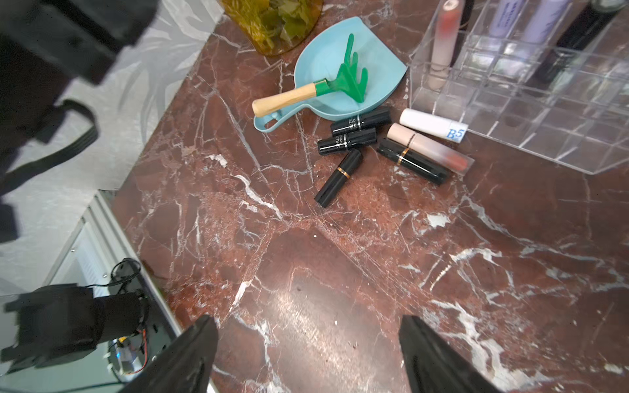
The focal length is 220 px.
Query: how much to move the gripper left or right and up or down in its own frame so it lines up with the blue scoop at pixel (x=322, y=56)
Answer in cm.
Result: Right by 2.0 cm / up by 11.8 cm.
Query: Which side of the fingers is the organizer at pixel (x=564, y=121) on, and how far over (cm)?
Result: Right by 24.7 cm.
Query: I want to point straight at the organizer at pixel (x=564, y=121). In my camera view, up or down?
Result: Up.
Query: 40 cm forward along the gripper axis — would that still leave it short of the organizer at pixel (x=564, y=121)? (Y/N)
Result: N.
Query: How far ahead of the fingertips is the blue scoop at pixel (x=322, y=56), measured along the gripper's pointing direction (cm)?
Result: 33.4 cm.
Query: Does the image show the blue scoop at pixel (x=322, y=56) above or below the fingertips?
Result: Above.
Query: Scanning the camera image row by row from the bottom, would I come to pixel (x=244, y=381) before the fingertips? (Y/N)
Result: Y.
